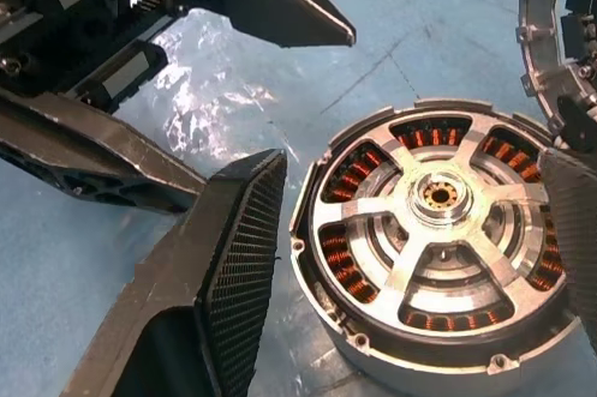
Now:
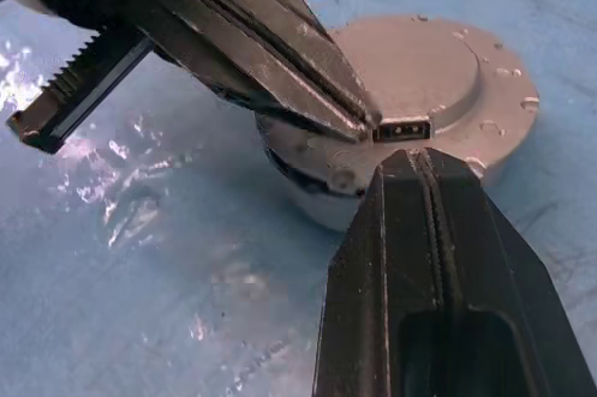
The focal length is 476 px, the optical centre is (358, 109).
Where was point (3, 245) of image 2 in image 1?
[31, 220]
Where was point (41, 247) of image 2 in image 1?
[63, 237]
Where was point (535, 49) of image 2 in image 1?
out of view
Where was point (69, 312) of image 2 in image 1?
[65, 325]
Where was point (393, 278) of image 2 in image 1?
on the gripper
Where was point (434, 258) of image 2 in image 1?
on the gripper
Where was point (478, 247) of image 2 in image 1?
on the gripper
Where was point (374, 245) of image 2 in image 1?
on the gripper
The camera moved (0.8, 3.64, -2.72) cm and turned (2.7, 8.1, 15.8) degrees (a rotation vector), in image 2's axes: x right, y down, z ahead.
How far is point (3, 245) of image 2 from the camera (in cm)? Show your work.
Same point in image 1: (31, 220)
Lens distortion: too large to triangulate
Depth by eye ≈ 20.1 cm
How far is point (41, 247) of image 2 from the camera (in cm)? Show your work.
Same point in image 1: (63, 237)
Lens distortion: small
With the camera's turn undone = (63, 237) rotated by (-2.7, -8.1, -15.8) degrees = (11, 371)
Disparity in y = 371 − 247 = 124 px
Pixels from centre = 371 − 109 = 262 px
Depth = (focal length × move down − pixels from centre × move ahead) ÷ disparity = (476 × 3.64 − 262 × (-2.72)) ÷ 124 = (1732.64 − (-712.64)) ÷ 124 = 2445.28 ÷ 124 = 19.7 cm
